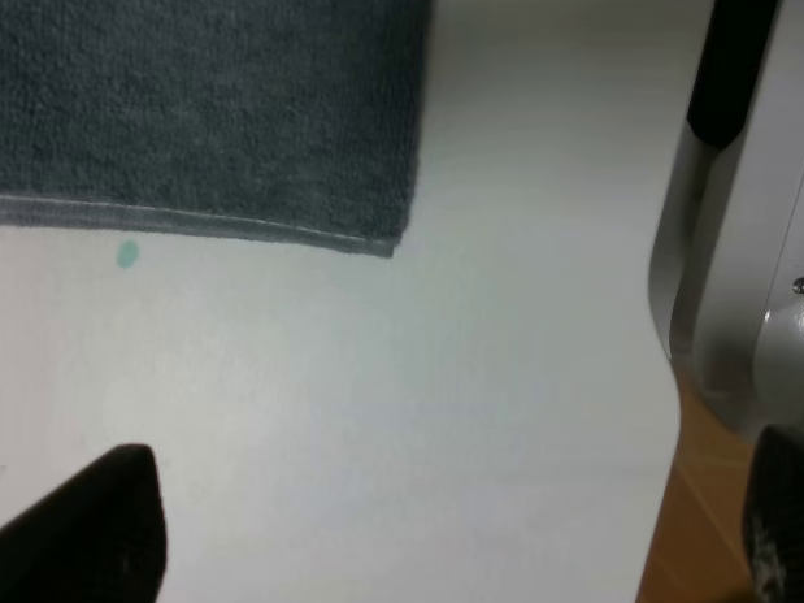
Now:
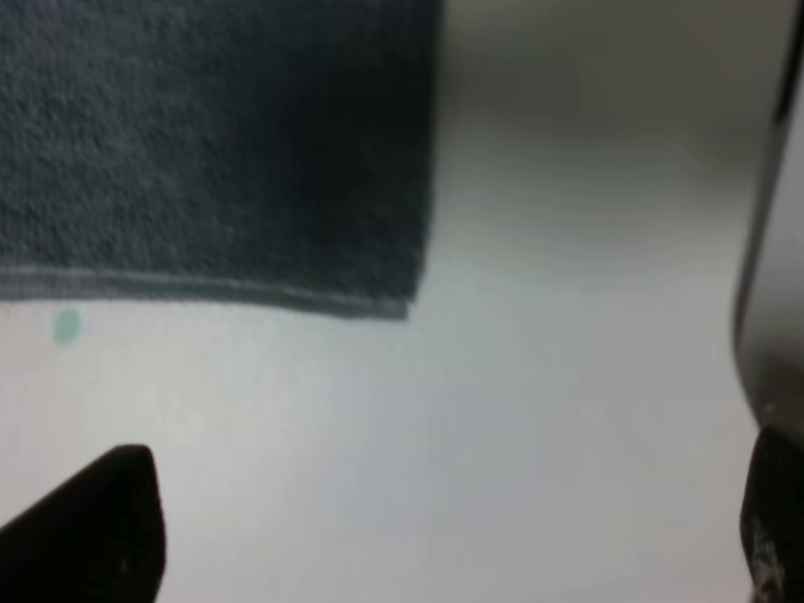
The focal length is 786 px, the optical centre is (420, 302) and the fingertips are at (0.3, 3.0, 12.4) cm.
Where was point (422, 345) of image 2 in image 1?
[408, 281]
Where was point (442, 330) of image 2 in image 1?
[424, 269]
